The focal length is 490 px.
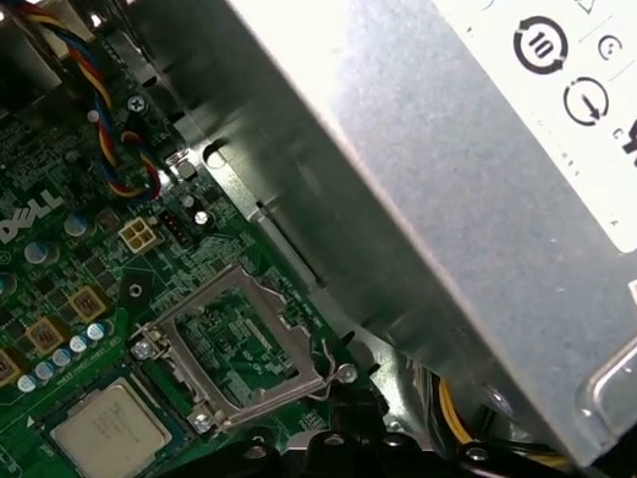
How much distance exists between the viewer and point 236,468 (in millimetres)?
98

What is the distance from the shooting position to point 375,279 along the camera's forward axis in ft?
0.29

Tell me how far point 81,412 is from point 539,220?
0.584ft

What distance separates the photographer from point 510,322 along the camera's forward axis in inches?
2.08

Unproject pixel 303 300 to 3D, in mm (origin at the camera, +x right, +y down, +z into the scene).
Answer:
(-6, 25, 194)

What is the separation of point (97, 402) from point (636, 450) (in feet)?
0.69

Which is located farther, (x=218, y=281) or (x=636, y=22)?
(x=218, y=281)

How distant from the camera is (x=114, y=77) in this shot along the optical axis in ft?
0.62

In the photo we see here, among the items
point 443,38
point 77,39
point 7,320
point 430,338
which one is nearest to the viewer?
point 443,38

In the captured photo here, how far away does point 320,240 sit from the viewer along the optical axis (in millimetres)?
120

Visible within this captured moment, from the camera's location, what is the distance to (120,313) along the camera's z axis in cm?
18.5

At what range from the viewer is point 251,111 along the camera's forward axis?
0.08 m

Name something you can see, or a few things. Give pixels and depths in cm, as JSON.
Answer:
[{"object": "silver power supply", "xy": [493, 136], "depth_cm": 5.4}]

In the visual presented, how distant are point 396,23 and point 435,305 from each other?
0.110 feet

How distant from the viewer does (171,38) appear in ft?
0.35

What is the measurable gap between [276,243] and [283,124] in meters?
0.13

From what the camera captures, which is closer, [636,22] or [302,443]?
[636,22]

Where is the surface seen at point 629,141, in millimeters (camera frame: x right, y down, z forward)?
(36, -11, 56)
